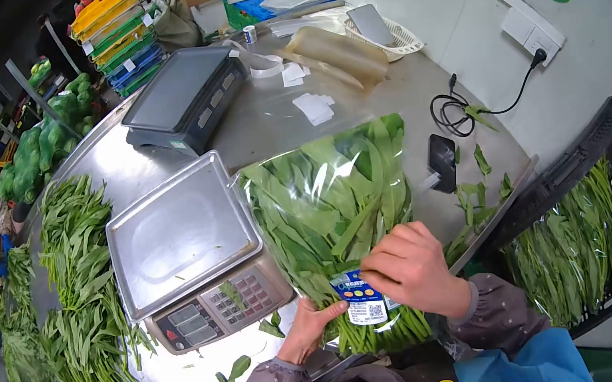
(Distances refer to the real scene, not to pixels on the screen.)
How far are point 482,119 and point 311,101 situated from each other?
22.63 inches

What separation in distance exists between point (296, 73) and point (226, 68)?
0.739ft

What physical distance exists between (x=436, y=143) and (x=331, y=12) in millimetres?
772

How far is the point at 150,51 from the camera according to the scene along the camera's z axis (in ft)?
3.662

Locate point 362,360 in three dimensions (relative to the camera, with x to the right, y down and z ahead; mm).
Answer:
(104, 316, 369)

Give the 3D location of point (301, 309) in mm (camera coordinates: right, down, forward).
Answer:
(-9, 178, 336)

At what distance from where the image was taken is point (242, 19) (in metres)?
1.076

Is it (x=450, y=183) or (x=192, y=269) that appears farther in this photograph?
(x=450, y=183)

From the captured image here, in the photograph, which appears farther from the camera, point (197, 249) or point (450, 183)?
point (450, 183)

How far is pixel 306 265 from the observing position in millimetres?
302

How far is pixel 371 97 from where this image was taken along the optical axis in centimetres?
70.0

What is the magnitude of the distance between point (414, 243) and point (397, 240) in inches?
0.73

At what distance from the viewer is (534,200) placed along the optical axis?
40.4 centimetres

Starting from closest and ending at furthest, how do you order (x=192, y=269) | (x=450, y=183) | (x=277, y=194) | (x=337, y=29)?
(x=277, y=194) < (x=192, y=269) < (x=450, y=183) < (x=337, y=29)

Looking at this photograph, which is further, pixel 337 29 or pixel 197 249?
pixel 337 29

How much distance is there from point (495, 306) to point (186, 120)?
0.687 m

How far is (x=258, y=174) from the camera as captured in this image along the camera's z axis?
306 mm

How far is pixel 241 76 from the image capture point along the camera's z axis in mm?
697

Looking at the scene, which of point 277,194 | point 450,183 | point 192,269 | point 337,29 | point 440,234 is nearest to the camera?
point 277,194

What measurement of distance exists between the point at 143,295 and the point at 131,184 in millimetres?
410

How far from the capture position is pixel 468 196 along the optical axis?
54.0 centimetres

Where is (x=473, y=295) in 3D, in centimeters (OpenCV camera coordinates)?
(19.4, 11.8, 21.6)

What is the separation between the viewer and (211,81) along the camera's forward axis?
1.906ft
